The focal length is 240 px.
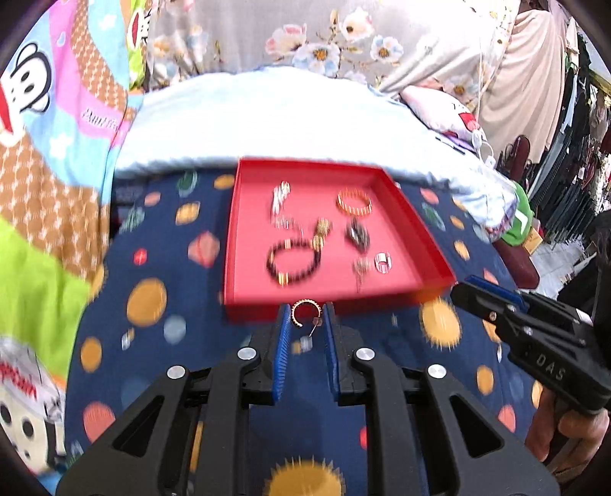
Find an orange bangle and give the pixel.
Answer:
[354, 200]

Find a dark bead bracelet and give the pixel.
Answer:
[292,260]

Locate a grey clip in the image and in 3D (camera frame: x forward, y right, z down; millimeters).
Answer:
[357,233], at (304, 68, -19)

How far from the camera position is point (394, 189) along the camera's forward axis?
34.2cm

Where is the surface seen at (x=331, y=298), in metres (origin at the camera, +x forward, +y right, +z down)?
(0.191, 0.021, 0.042)

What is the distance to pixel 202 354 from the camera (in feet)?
0.606

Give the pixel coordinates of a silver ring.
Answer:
[382,263]

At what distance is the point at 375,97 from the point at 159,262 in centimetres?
114.0

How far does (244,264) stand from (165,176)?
26.1 cm

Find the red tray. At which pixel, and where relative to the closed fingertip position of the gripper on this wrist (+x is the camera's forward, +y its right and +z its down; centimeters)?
[248,305], offset (5.0, -4.5, 1.1)

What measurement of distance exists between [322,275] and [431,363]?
16.2 cm

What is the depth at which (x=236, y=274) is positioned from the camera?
246 millimetres

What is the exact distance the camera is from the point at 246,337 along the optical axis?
0.672 ft

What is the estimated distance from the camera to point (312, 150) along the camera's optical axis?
403 millimetres

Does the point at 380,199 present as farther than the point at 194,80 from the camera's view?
No

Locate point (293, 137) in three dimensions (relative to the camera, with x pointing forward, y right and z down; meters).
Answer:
(0.432, -0.024, -0.220)

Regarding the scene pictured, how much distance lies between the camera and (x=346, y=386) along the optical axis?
0.067 m

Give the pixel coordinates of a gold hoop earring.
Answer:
(303, 314)

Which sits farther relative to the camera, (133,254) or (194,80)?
(194,80)

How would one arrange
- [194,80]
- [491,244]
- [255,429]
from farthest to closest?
[194,80]
[491,244]
[255,429]

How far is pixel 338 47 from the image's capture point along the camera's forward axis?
78.1 cm

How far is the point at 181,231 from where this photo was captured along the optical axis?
279mm

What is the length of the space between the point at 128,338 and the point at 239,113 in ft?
1.764
